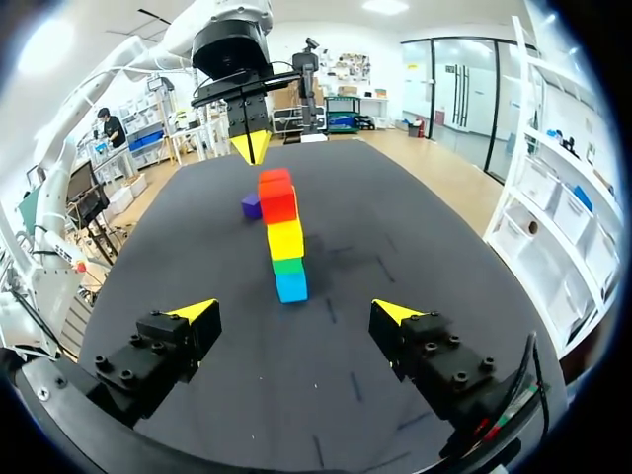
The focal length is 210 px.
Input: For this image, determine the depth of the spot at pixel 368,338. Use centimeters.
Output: approx. 18.1 cm
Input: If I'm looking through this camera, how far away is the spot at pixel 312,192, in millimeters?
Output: approx. 414 mm
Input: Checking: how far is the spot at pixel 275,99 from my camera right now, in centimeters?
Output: approx. 324.6 cm
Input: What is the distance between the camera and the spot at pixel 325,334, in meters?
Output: approx. 0.190 m
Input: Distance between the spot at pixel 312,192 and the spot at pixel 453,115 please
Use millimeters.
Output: approx. 4305 mm
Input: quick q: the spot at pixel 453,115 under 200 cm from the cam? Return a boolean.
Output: false
